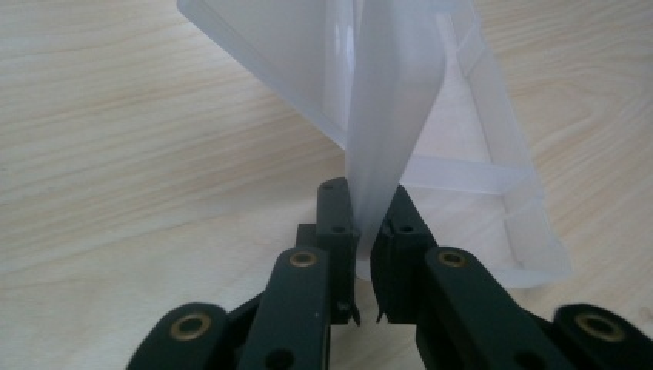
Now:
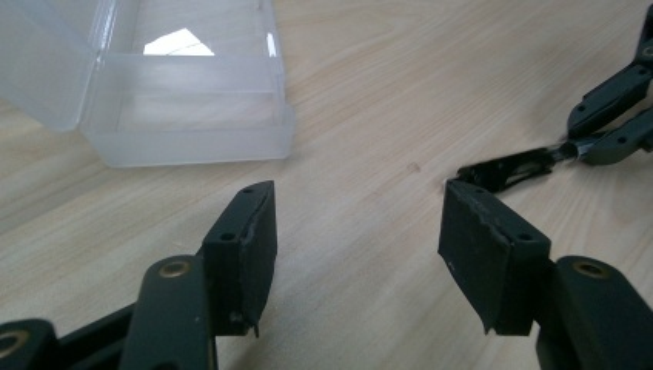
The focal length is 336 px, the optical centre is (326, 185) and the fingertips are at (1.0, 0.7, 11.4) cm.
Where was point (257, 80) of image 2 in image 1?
[472, 178]
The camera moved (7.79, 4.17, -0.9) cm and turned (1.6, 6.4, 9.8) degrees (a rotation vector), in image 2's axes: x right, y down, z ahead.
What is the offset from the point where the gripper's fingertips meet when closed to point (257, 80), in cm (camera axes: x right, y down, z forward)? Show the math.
Match in image 1: (472, 178)
Lens distortion: small
Corrected for the turn = (472, 178) rotated by (-1.6, -6.4, -9.8) degrees = (427, 167)
Parallax in x = 427 - 257 = 170 px
Pixels from centre = 427 - 326 = 101 px
Depth = (focal length × move right - pixels from centre × move ahead) / parallax = (336 × 7.79 - 101 × (-0.9)) / 170 = (2617.44 - (-90.9)) / 170 = 2708.34 / 170 = 15.9 cm
Right of the camera = (x - centre x) × depth / focal length = (257 - 326) × 15.9 / 336 = -3.3 cm
Down from the camera = (y - centre y) × depth / focal length = (80 - 185) × 15.9 / 336 = -5.0 cm
Offset = (right, down, depth) - fingertips = (-3.3, -5.0, 15.9) - (1.0, 0.7, 11.4) = (-4.3, -5.7, 4.5) cm
Between the fingers? no
